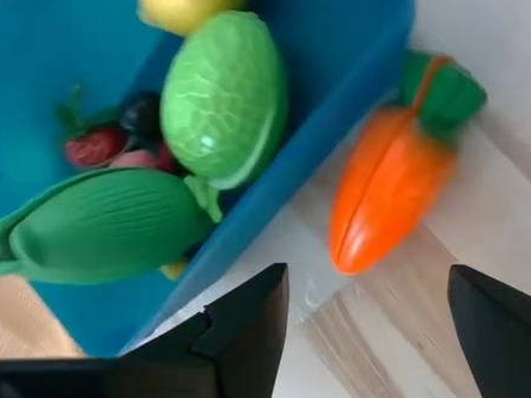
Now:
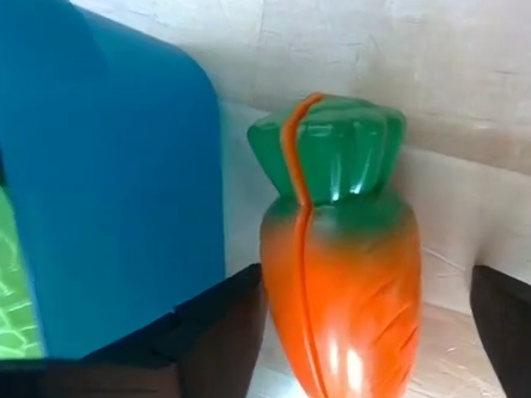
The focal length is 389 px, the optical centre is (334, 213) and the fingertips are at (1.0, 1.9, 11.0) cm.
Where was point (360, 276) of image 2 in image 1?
[412, 159]
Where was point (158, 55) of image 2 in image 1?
out of view
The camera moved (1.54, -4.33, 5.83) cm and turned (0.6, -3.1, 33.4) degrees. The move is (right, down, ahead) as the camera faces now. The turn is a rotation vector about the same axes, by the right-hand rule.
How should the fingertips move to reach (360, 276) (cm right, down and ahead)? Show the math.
Same point in image 1: (412, 159)
Lens distortion: small
With the camera's turn undone = (412, 159) rotated by (-0.6, 3.1, -33.4) degrees = (391, 122)
Shift in y = 122 - 276 = -154 px
Pixels from centre = 122 - 213 = -91 px
Depth = (focal length · move down - pixels from centre · move ahead) / shift = (389 · (-4.33) - (-91) · 5.83) / (-154) = (-1684.37 - (-530.53)) / (-154) = -1153.84 / (-154) = 7.5 cm
Right of the camera = (x - centre x) · depth / focal length = (360 - 334) · 7.5 / 389 = 0.5 cm
Down from the camera = (y - centre y) · depth / focal length = (276 - 213) · 7.5 / 389 = 1.2 cm
Offset = (right, down, depth) - fingertips = (0.5, 1.2, 7.5) - (1.0, 1.9, 11.0) = (-0.5, -0.7, -3.5) cm
If I closed now, would that point be between the fingertips? no
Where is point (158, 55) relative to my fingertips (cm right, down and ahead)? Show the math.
Same point in image 1: out of view, so can't triangulate
Estimated depth ≈ 9.9 cm
Right of the camera = (x - centre x) · depth / focal length = (158 - 334) · 9.9 / 389 = -4.5 cm
Down from the camera = (y - centre y) · depth / focal length = (55 - 213) · 9.9 / 389 = -4.0 cm
Offset = (right, down, depth) - fingertips = (-4.5, -4.0, 9.9) - (1.0, 1.9, 11.0) = (-5.5, -5.9, -1.1) cm
If I closed now, would that point be between the fingertips? no
